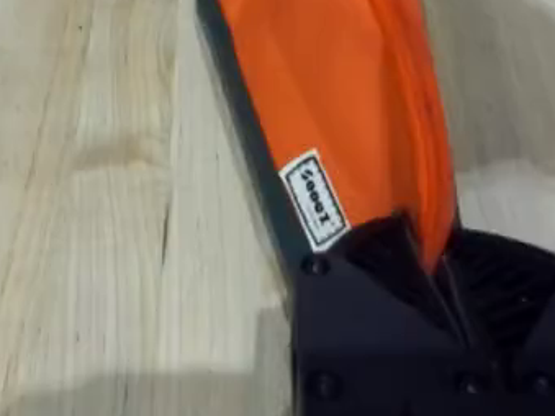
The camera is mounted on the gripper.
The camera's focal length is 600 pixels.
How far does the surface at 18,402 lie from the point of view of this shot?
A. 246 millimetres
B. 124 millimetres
A
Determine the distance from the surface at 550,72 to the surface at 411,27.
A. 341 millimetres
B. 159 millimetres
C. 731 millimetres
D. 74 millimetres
B
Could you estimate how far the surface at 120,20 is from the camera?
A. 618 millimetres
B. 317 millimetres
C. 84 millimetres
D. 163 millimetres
B
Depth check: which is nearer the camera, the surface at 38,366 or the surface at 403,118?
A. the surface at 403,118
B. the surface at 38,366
A
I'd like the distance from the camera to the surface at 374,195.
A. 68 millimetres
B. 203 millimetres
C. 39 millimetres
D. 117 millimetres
B
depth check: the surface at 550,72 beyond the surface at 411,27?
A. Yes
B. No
A
